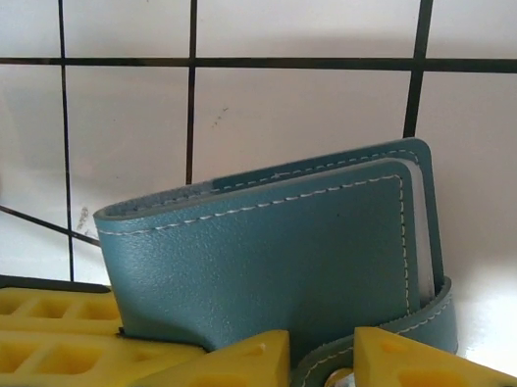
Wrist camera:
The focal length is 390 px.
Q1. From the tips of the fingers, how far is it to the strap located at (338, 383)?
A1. Right now, the strap located at (338, 383) is 0.9 cm from the gripper tips.

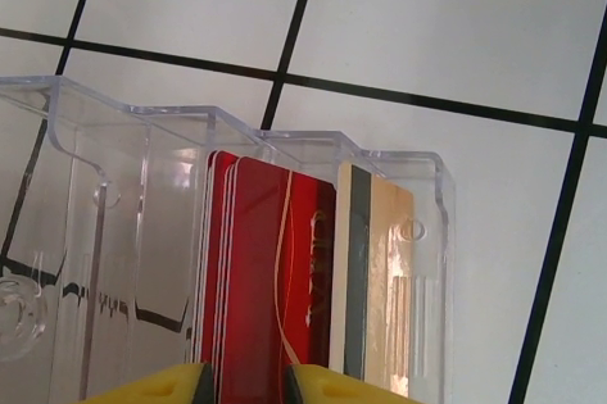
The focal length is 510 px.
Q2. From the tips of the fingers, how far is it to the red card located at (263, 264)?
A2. Right now, the red card located at (263, 264) is 2.8 cm from the gripper tips.

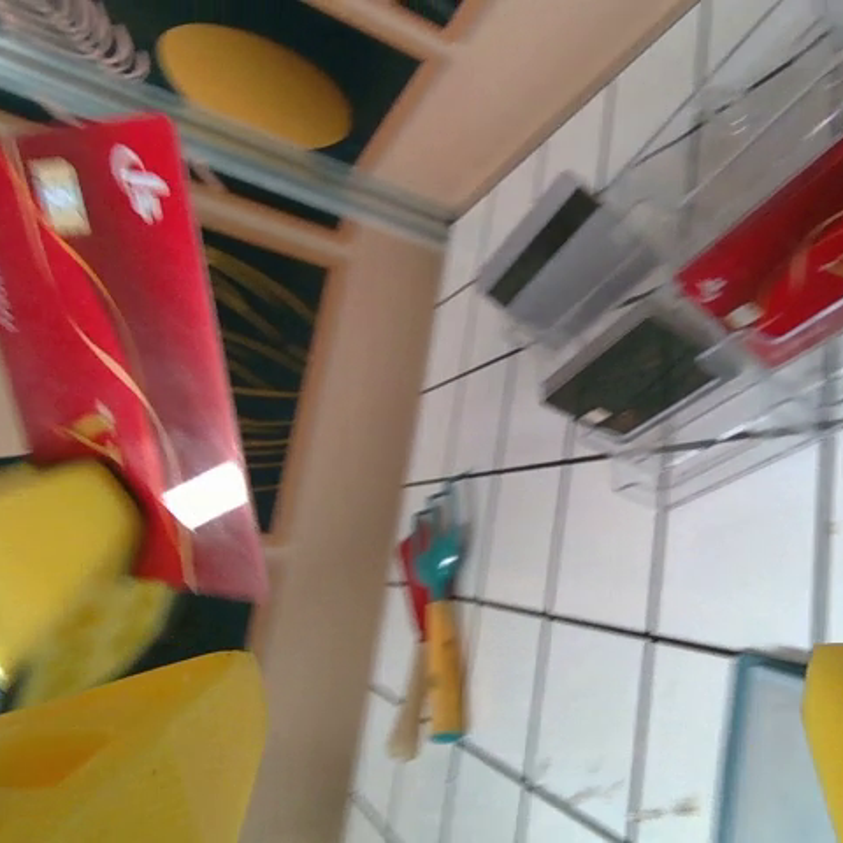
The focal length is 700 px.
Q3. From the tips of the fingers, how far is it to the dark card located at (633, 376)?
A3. Right now, the dark card located at (633, 376) is 24.1 cm from the gripper tips.

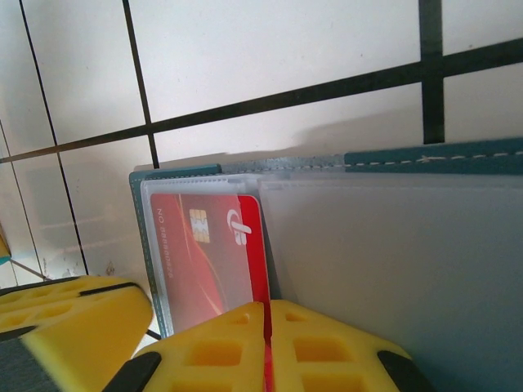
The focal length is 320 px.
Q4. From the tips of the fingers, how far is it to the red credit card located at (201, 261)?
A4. Right now, the red credit card located at (201, 261) is 3.1 cm from the gripper tips.

